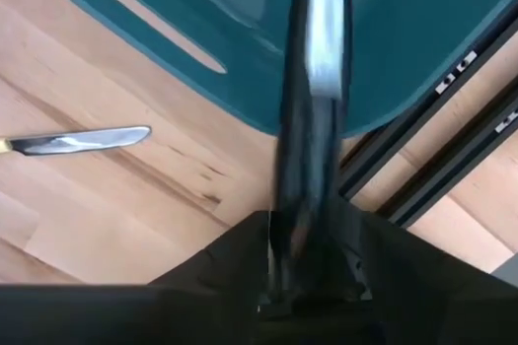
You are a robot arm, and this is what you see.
axial distance tip to the teal bin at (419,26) (inches):
2.2
the teal bin in-plane TCP correction (inches; use signs: + is right and down):
1.8, -2.6
